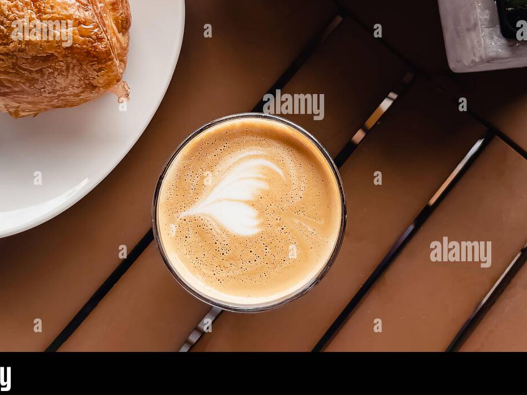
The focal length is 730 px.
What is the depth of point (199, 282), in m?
0.336
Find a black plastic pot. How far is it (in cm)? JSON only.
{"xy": [525, 14], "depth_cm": 32.2}
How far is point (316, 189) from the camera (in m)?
0.342
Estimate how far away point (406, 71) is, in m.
0.382
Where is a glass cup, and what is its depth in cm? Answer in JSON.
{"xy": [293, 292], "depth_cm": 33.4}
